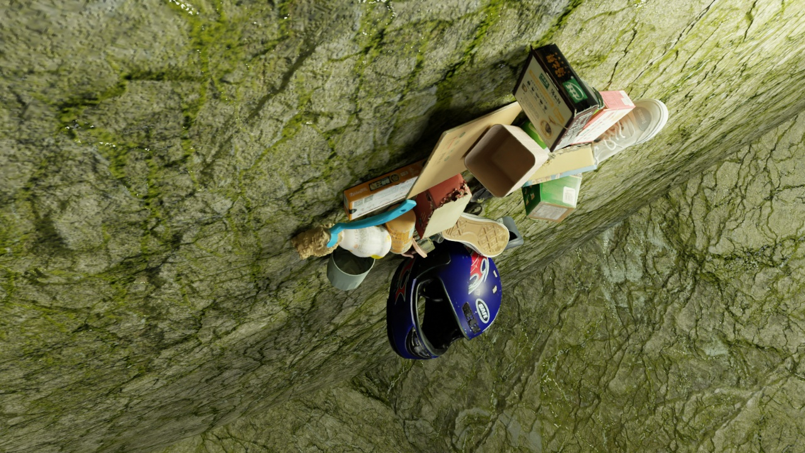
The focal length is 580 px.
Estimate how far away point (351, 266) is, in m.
1.102
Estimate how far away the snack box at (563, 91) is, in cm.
80.7
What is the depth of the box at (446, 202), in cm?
109.2
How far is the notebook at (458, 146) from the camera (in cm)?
90.4
